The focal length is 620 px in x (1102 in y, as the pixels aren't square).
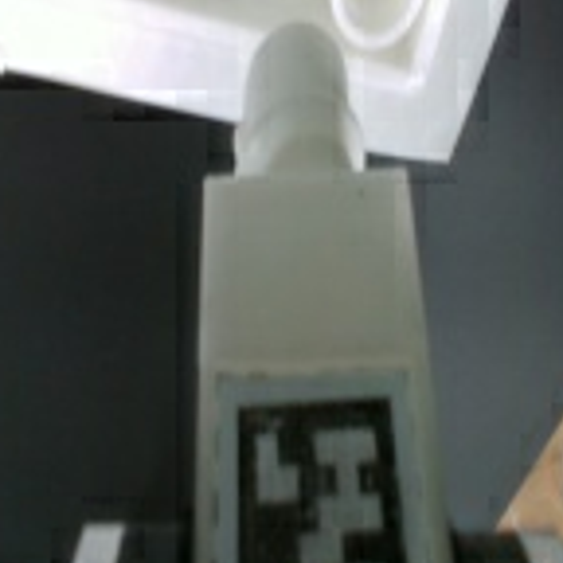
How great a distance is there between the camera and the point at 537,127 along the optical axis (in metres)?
0.280

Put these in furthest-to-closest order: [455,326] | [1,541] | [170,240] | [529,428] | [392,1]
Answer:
[1,541]
[529,428]
[455,326]
[170,240]
[392,1]

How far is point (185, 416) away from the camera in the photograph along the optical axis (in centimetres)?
38.5

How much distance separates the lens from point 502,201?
0.302 m

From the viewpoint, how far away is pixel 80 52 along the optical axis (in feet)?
0.717

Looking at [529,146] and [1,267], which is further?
[1,267]

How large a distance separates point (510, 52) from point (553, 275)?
10.0cm

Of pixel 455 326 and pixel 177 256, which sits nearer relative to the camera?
pixel 177 256

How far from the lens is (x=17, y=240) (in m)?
0.306

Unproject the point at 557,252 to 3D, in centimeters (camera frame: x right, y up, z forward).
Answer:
(14.2, 0.9, 32.1)

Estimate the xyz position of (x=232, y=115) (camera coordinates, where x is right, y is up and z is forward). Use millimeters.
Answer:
(-19, 36, 233)

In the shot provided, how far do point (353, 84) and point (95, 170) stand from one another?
0.416ft

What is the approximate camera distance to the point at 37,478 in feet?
1.362

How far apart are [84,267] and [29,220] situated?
3.0 cm

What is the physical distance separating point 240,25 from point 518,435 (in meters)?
0.273

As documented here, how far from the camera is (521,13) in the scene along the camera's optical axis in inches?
9.87

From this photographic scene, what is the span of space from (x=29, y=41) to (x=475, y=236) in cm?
21.3

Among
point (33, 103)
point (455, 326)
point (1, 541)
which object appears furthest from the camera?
point (1, 541)

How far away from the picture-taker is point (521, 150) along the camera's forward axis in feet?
0.940

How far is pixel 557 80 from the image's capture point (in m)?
0.268

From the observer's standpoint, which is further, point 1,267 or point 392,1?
point 1,267

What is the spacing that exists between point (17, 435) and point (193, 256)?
15.4 centimetres

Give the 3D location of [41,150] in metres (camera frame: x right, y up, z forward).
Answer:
(-0.109, 0.034, 0.279)
